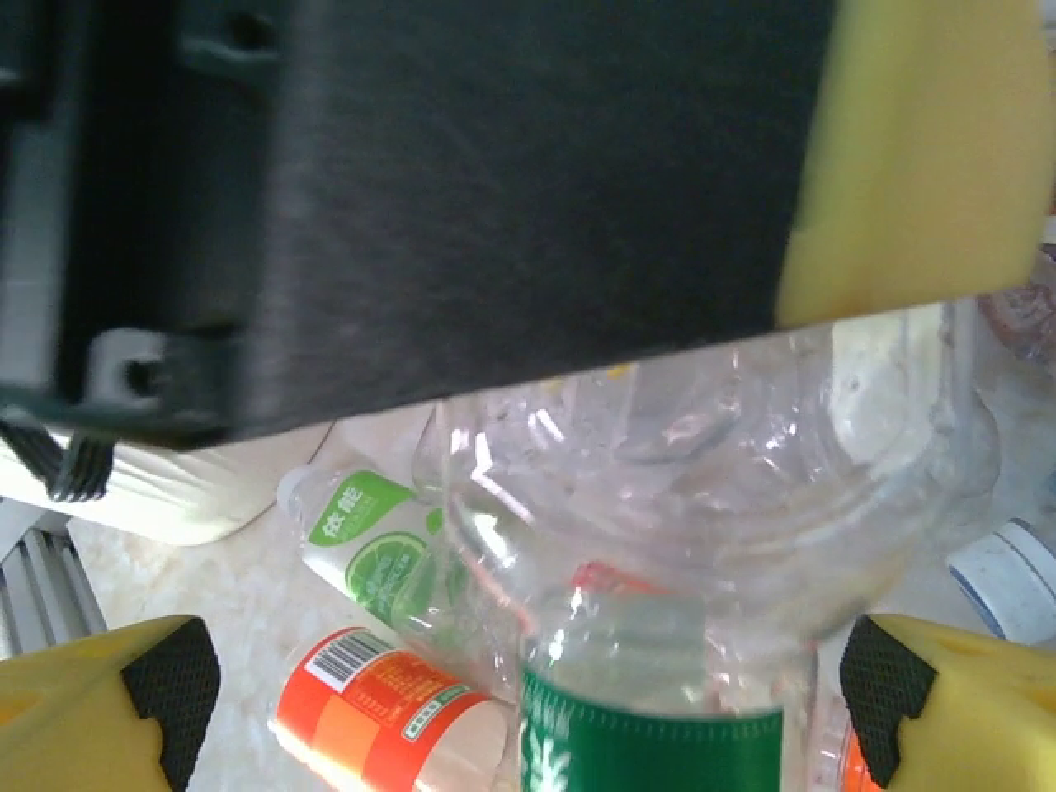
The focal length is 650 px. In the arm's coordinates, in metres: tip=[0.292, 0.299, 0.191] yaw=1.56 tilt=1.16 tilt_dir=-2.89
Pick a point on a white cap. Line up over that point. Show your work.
White cap: pixel (1007, 570)
Where the gripper would land: (532, 648)
Offset right in the picture ≈ 0.077 m
Offset up in the picture ≈ 0.041 m
Picture right, in the arm's axes = (cos(yaw), sin(yaw)) = (cos(1.56), sin(1.56)) = (0.011, 1.000)
Picture up, in the arm's axes = (-sin(yaw), cos(yaw)) = (-1.000, 0.011)
Move = offset right * picture right + offset up * picture up = 0.077 * (0.011, 1.000) + 0.041 * (-1.000, 0.011) = (-0.040, 0.077) m
Goal = tip + move = (0.292, 0.299) + (-0.040, 0.077) = (0.252, 0.376) m
Distance to move = sqrt((-0.040)^2 + 0.077^2) = 0.087 m
Lined up already (within 0.02 m)? 0.087 >= 0.02, so no
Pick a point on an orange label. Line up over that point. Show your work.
Orange label: pixel (365, 705)
Where the gripper would land: (532, 648)
Offset right in the picture ≈ -0.140 m
Offset up in the picture ≈ 0.026 m (measured in the arm's xy plane; from this camera angle, the point appears below the landing spot)
Picture right, in the arm's axes = (cos(yaw), sin(yaw)) = (cos(1.56), sin(1.56)) = (0.011, 1.000)
Picture up, in the arm's axes = (-sin(yaw), cos(yaw)) = (-1.000, 0.011)
Move = offset right * picture right + offset up * picture up = -0.140 * (0.011, 1.000) + 0.026 * (-1.000, 0.011) = (-0.028, -0.140) m
Goal = tip + move = (0.292, 0.299) + (-0.028, -0.140) = (0.264, 0.159) m
Distance to move = sqrt((-0.028)^2 + (-0.140)^2) = 0.143 m
Lined up already (within 0.02 m)? 0.143 >= 0.02, so no
